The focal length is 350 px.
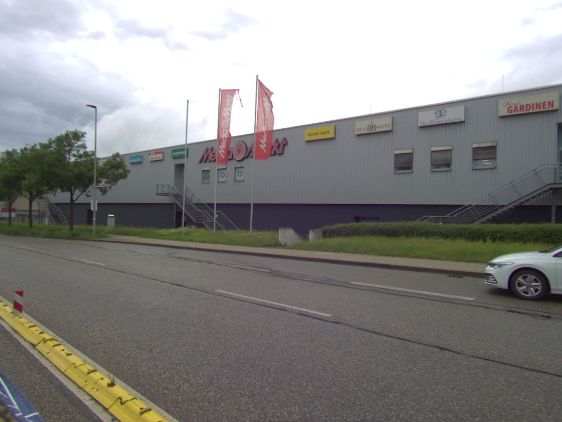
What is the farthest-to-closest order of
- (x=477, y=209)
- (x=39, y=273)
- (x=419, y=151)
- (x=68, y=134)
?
1. (x=68, y=134)
2. (x=419, y=151)
3. (x=477, y=209)
4. (x=39, y=273)

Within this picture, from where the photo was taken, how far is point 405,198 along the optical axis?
26.1 m

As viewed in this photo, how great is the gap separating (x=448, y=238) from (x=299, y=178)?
17.0 m

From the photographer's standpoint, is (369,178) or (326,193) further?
(326,193)

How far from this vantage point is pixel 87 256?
14.5m

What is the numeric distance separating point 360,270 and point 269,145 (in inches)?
450

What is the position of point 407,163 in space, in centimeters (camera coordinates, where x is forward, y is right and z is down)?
(2908, 1056, -385)

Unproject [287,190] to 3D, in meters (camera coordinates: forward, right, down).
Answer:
(32.73, 0.65, -1.85)

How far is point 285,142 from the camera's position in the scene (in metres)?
32.9

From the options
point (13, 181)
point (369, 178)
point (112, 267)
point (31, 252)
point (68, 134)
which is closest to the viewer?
point (112, 267)

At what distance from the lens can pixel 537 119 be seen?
21242 millimetres

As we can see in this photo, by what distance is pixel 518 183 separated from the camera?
21.7 meters

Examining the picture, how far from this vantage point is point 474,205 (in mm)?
23276

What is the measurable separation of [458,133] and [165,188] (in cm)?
3409

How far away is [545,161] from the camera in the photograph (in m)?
21.0

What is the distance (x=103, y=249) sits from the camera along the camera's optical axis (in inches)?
764

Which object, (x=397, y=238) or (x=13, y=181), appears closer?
(x=397, y=238)

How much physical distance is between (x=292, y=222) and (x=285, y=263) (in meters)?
19.3

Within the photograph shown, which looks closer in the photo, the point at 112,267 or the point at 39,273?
the point at 39,273

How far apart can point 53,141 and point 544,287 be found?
3486 centimetres

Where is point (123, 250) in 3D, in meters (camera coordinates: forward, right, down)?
(18.43, -8.25, 2.04)

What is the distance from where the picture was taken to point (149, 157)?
46.7 meters

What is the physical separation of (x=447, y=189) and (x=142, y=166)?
3904 cm
